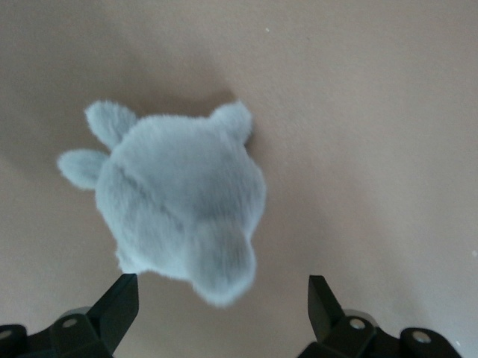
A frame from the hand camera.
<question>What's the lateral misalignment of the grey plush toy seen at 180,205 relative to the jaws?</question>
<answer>2.2 cm to the left</answer>
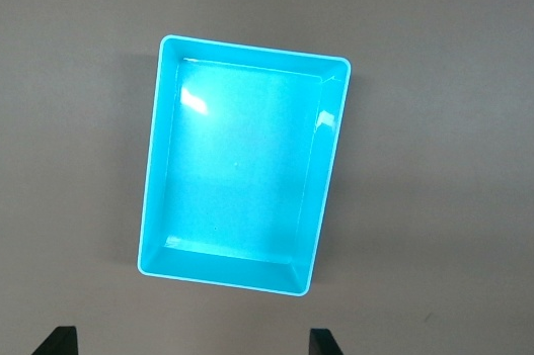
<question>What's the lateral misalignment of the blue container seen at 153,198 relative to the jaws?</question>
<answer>8.3 cm to the left</answer>
